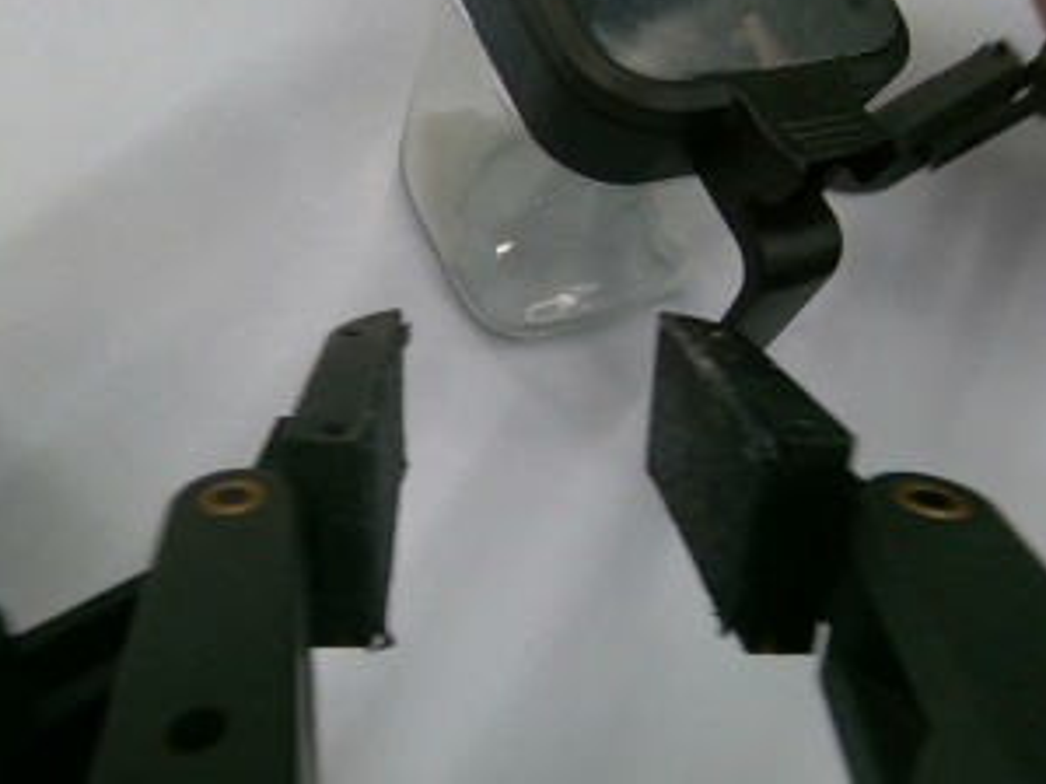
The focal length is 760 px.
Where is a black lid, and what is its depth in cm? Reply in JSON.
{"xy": [638, 36], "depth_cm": 13.1}
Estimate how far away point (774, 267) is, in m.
0.133
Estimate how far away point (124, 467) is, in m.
0.164
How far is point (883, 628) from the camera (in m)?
0.063
